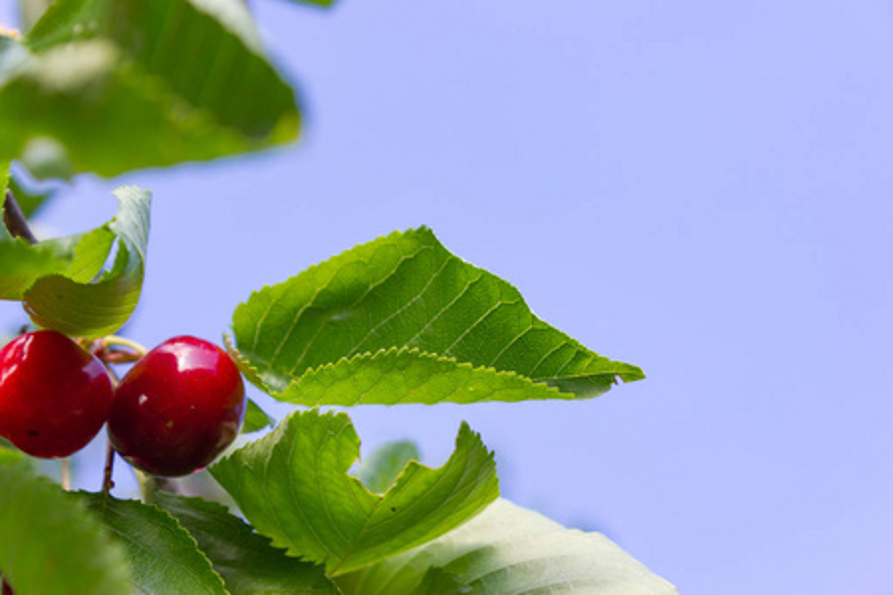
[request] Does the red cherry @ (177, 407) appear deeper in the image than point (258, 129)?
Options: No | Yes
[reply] Yes
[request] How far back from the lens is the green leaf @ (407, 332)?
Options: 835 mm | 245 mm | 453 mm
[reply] 245 mm
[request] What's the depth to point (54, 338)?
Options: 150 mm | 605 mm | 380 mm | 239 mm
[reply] 239 mm
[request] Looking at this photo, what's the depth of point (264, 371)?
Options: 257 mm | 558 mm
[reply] 257 mm
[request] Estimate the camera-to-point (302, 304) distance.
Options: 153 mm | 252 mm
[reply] 252 mm
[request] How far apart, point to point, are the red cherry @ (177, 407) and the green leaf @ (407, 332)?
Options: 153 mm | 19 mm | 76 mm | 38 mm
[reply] 38 mm
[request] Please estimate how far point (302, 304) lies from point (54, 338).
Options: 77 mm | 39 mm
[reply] 39 mm
